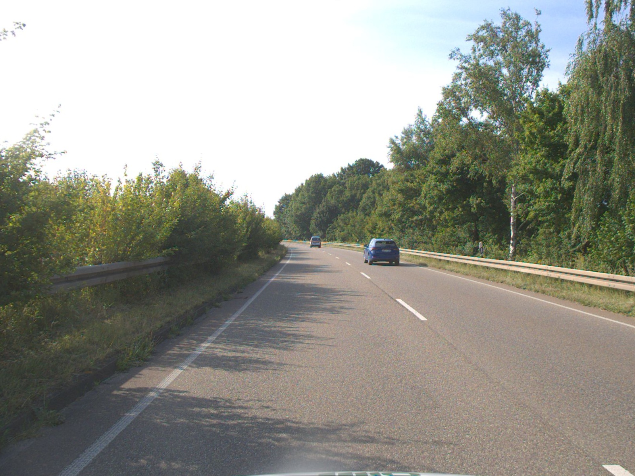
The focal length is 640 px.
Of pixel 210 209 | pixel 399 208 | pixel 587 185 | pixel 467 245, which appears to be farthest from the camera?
pixel 399 208

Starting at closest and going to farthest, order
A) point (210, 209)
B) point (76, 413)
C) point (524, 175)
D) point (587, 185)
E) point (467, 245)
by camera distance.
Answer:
1. point (76, 413)
2. point (210, 209)
3. point (587, 185)
4. point (524, 175)
5. point (467, 245)

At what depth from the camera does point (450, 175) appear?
37.7 m

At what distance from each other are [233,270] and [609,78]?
13.6 meters

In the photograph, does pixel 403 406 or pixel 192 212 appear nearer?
pixel 403 406

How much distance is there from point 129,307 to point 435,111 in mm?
25527

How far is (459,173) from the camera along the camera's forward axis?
123 ft

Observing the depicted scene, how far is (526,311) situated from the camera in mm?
13466

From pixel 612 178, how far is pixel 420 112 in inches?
1437

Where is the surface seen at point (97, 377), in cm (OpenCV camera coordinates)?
(-227, 137, 668)

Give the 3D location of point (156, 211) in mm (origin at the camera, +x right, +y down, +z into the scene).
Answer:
(-3492, -557, 14061)

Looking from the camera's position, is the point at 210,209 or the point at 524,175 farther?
the point at 524,175

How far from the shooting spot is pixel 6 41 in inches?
192

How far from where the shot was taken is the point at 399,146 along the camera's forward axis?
192 feet

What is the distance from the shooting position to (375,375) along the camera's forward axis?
7.16 m

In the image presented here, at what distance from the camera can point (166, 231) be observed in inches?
480

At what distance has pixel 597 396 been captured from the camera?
6.22 m

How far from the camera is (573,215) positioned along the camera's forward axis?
2246cm

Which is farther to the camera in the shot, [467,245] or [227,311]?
[467,245]

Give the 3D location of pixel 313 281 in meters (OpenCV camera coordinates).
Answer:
(-0.13, 1.43, 22.21)

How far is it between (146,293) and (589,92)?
16331 mm

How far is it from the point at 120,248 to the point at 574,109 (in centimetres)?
1663

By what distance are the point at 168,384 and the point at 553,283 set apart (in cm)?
1437
